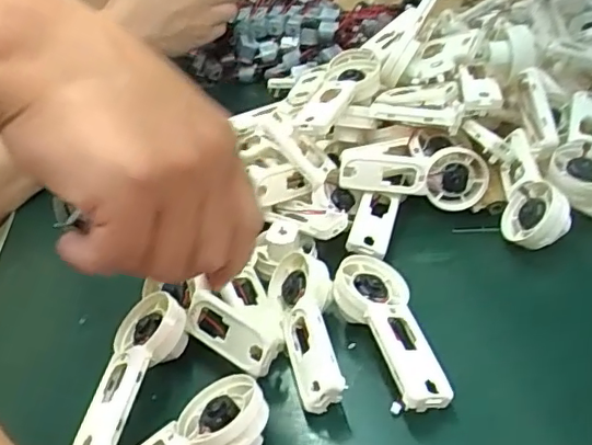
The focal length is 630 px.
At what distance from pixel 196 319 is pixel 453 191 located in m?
0.187

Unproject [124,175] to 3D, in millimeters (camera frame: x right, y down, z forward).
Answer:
(-59, -16, 218)

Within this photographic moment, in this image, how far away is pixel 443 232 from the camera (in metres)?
0.414

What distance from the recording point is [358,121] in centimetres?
42.9

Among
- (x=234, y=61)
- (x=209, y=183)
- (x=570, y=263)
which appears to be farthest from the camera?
(x=234, y=61)

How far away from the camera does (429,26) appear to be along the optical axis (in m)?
0.502

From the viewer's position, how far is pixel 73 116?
0.711 feet

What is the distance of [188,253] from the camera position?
25.7 centimetres

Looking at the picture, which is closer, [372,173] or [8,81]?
[8,81]

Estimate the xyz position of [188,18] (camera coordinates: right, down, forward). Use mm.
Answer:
(-99, -189, 586)

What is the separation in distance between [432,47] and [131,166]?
31.8cm

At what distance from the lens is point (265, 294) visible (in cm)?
35.9

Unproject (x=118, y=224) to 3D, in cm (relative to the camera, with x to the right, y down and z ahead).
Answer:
(-6.4, 0.1, 22.9)

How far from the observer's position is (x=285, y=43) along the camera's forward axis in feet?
2.165

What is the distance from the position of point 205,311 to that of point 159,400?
53 millimetres

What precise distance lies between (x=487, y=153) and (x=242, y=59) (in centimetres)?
34.3

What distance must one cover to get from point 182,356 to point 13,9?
0.629 feet

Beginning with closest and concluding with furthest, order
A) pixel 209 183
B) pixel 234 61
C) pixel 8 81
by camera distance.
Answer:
pixel 8 81 < pixel 209 183 < pixel 234 61

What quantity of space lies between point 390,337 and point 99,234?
0.498ft

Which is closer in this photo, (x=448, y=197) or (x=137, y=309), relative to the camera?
(x=137, y=309)

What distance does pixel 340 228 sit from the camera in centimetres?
39.7

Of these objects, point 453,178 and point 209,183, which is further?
point 453,178

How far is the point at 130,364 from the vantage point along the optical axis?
0.312 metres
